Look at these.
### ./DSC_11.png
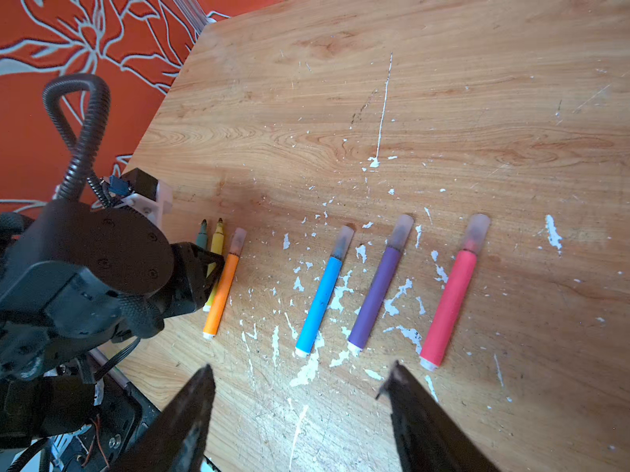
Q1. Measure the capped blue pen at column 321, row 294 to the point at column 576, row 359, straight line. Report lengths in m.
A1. 0.195 m

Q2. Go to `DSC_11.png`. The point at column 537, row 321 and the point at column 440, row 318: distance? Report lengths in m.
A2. 0.068 m

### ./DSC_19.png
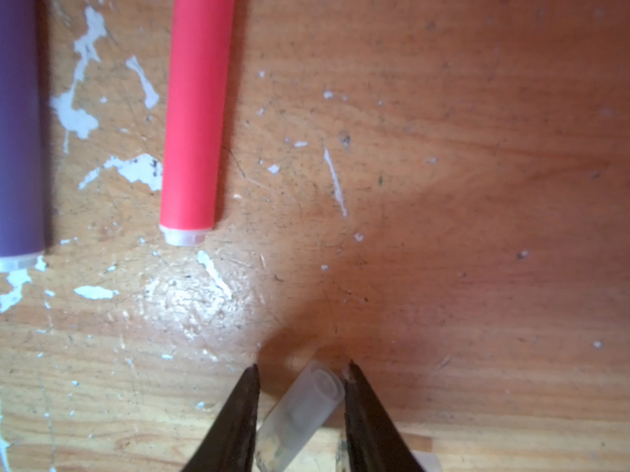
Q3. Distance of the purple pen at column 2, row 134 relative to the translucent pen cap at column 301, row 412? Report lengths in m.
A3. 0.123 m

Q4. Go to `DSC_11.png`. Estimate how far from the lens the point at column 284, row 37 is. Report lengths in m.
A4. 0.500 m

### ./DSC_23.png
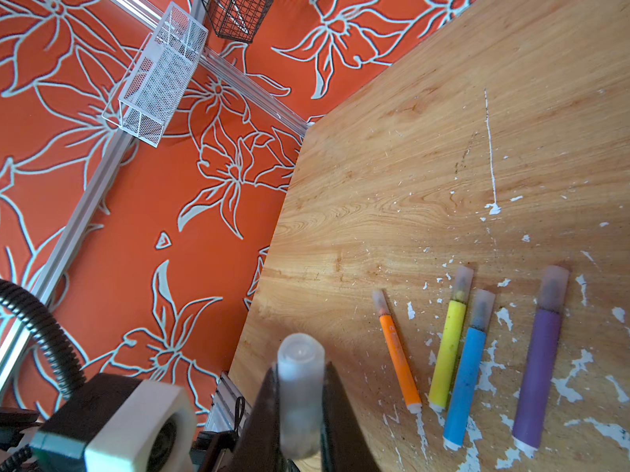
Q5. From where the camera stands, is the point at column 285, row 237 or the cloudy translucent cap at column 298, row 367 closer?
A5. the cloudy translucent cap at column 298, row 367

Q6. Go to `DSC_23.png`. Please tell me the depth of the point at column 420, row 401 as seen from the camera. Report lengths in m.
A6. 0.279 m

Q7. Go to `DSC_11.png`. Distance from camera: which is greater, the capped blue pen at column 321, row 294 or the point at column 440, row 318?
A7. the capped blue pen at column 321, row 294

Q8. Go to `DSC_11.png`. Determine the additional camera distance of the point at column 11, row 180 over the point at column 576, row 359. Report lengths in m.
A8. 0.253 m

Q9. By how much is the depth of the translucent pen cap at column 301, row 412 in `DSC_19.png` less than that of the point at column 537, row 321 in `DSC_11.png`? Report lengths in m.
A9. 0.122 m

